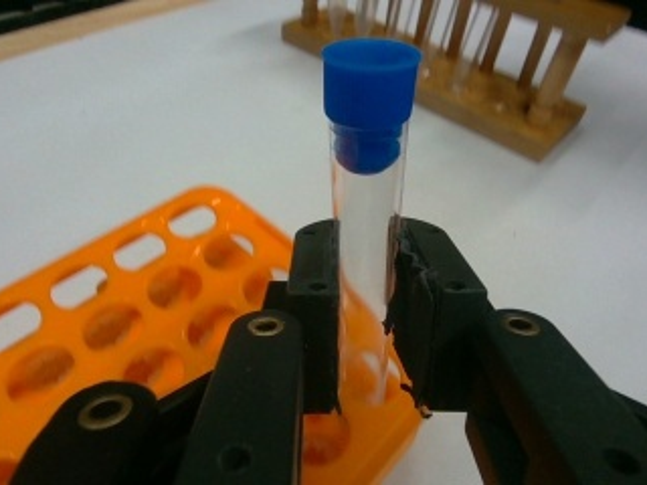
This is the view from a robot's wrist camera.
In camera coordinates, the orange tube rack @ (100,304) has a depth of 5.6 inches.
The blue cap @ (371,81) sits 2.4 inches from the camera.
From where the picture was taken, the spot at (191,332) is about 5.4 inches away.
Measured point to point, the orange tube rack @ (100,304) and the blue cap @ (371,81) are 4.7 inches apart.
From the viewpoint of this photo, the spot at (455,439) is 6.5 inches away.
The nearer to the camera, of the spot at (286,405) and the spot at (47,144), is the spot at (286,405).
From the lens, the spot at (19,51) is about 15.5 inches away.
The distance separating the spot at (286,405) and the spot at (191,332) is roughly 3.5 inches.
